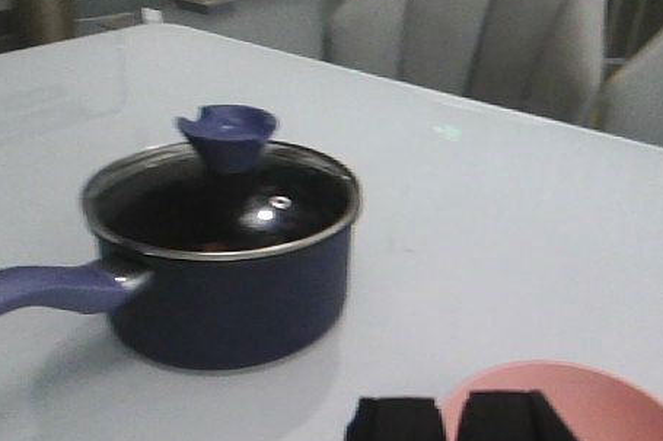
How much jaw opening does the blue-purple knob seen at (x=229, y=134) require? 4.7 centimetres
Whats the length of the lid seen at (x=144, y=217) 16.9 centimetres
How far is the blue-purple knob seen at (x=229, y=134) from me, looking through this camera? 43.4 centimetres
